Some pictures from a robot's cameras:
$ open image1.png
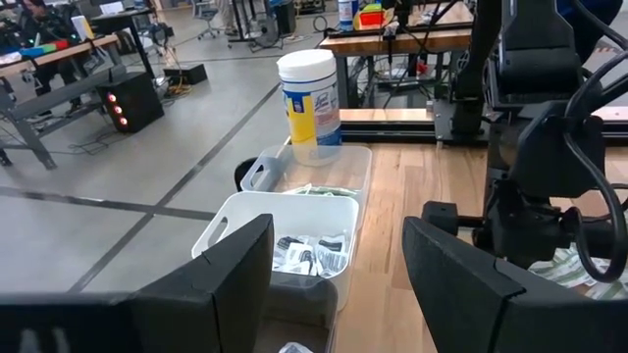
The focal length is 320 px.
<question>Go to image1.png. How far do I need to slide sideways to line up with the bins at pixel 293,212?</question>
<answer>left 44 millimeters</answer>
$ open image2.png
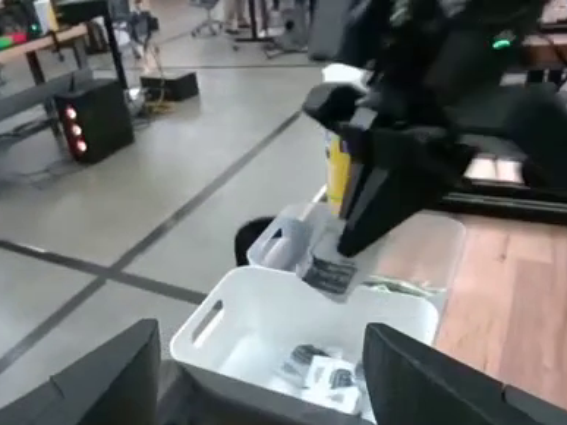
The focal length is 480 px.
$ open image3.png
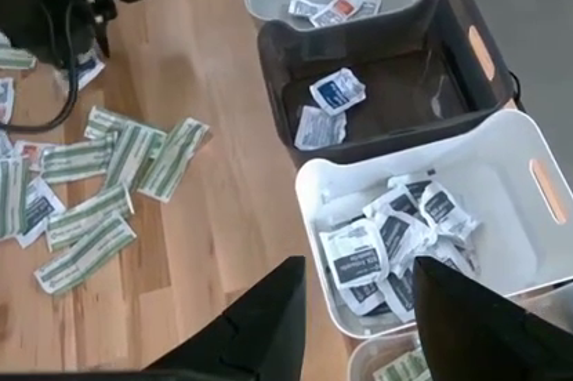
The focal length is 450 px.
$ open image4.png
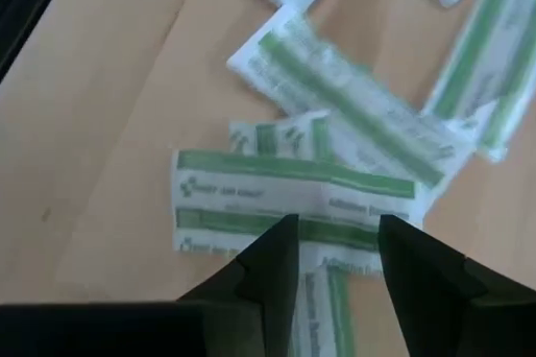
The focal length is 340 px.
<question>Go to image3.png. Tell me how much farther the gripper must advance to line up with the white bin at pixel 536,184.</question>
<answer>around 245 millimeters</answer>
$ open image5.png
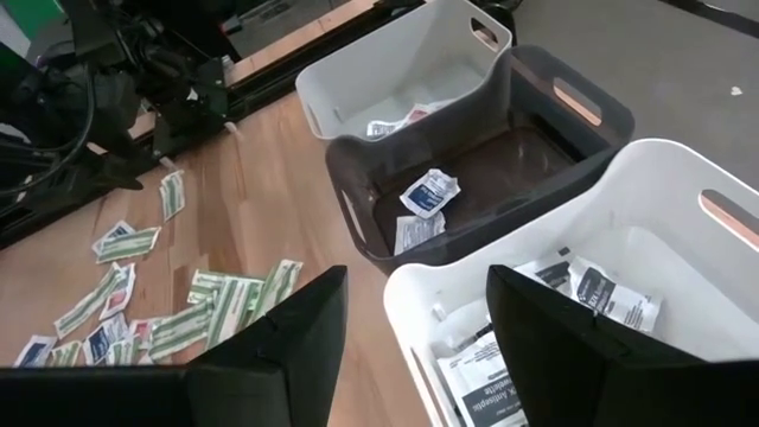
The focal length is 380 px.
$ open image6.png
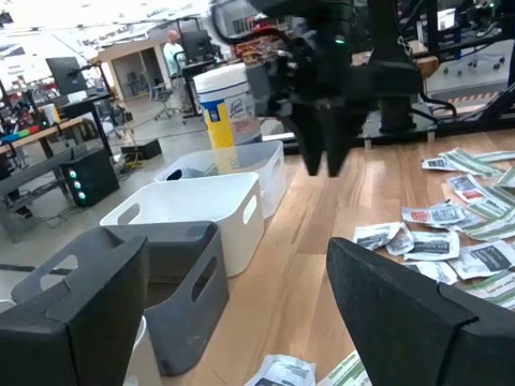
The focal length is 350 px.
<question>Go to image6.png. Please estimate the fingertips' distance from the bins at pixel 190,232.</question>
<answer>around 286 millimeters</answer>
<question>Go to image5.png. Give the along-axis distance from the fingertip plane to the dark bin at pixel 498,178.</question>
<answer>around 237 millimeters</answer>
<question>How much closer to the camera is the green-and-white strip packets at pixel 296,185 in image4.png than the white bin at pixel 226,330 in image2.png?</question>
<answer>348 millimeters</answer>
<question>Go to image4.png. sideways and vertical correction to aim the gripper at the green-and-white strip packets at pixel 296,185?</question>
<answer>left 16 millimeters, up 9 millimeters</answer>
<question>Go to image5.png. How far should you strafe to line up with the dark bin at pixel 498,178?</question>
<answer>right 89 millimeters</answer>
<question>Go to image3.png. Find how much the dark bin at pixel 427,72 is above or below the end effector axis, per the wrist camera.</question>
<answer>up 12 millimeters</answer>
